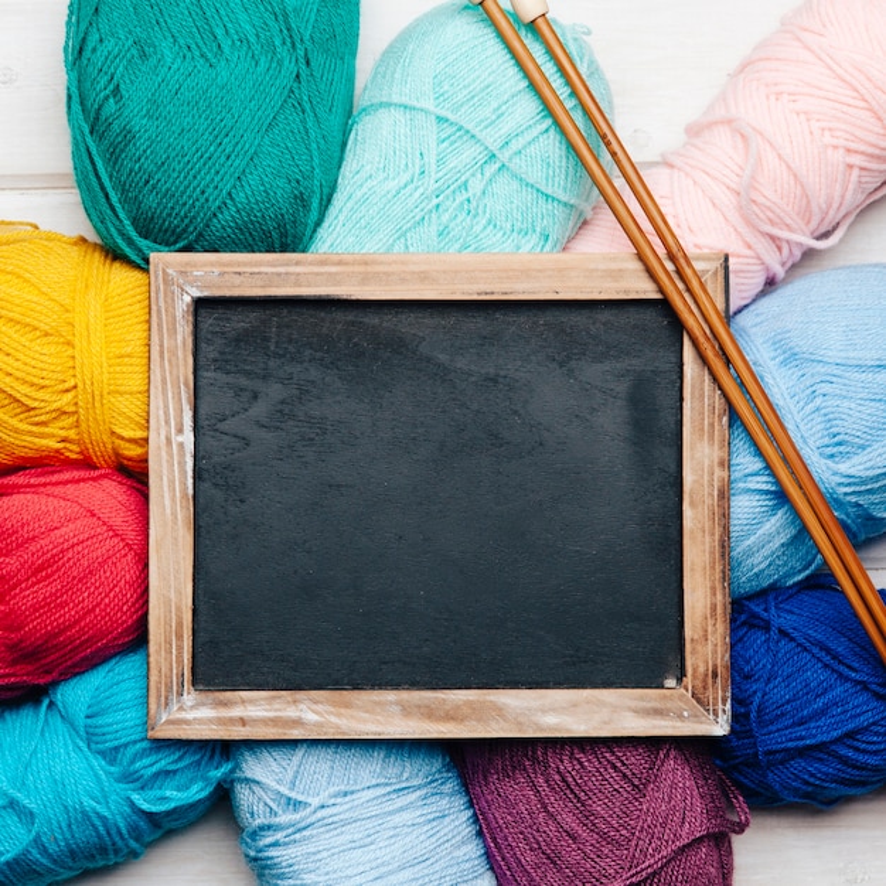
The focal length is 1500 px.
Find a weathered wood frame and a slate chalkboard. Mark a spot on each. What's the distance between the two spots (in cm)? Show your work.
Weathered wood frame: pixel (425, 704), depth ≈ 51.1 cm
Slate chalkboard: pixel (432, 486), depth ≈ 51.3 cm
Difference across the image ≈ 7.4 cm
Depth difference = 51.3 − 51.1 = 0.2 cm
Distance = √(difference across the image² + depth difference²) = √(7.4² + 0.2²) = 7.4 cm
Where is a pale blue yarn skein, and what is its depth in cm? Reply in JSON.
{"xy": [357, 813], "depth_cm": 51.1}
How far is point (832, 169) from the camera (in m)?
0.514
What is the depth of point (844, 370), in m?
0.509
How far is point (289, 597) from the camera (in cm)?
51.2
